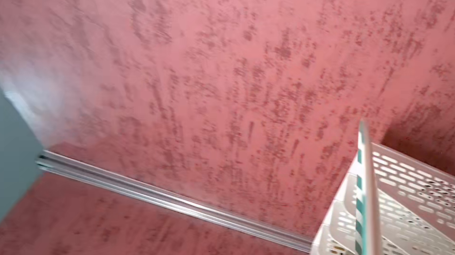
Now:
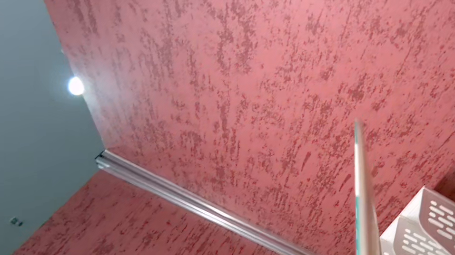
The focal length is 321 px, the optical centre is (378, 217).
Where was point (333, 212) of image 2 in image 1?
[290, 182]
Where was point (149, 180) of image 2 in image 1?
[98, 176]
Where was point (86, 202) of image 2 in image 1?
[33, 206]
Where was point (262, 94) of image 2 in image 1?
[190, 65]
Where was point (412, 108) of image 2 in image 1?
[341, 60]
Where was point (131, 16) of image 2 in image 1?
out of view
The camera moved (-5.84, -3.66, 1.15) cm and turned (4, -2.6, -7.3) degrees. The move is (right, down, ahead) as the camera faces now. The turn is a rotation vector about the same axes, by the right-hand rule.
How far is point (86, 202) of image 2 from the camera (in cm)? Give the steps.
Same point in image 1: (33, 206)
Lens distortion: small
Corrected for the turn = (33, 206) rotated by (-4, 2.6, 7.3) degrees = (67, 188)
Shift in x = 67 - 86 = -19 px
Pixels from centre = 67 - 378 = -311 px
Depth = (focal length × move right - pixels from centre × move ahead) / shift = (321 × (-5.84) - (-311) × 1.15) / (-19) = (-1874.64 - (-357.65)) / (-19) = -1516.99 / (-19) = 79.8 cm
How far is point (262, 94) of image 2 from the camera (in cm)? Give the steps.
Same point in image 1: (190, 65)
Lens distortion: small, but non-square pixels can throw off triangulation
Estimated depth ≈ 54.0 cm
